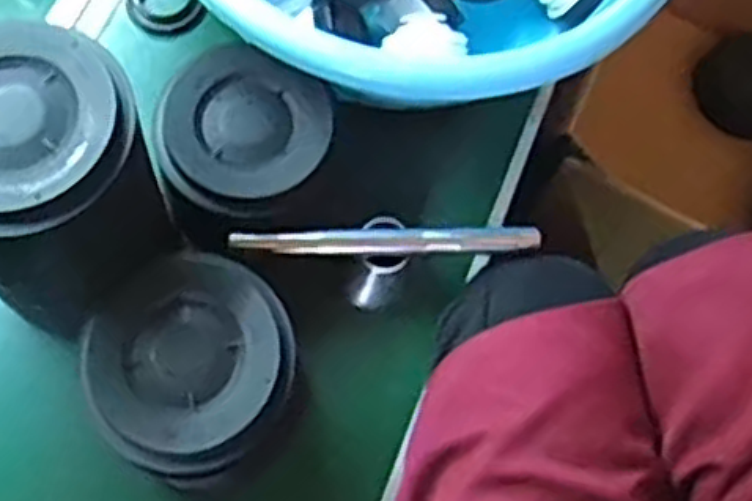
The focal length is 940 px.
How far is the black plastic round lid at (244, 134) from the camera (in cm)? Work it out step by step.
Edge pixels: (153, 133), (333, 133)
Actual size parallel to the image plane ≈ 11.6 cm
Size in the image = 333 - 153 = 180 px
Distance = focal length × actual size / size in the image = 940 × 11.6 / 180 = 60.6 cm
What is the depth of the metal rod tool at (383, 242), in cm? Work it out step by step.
Edge pixels: (229, 246), (541, 238)
Actual size parallel to the image plane ≈ 19.9 cm
Size in the image = √((541 - 229)² + (246 - 238)²) = 312 px
Distance = focal length × actual size / size in the image = 940 × 19.9 / 312 = 60.0 cm
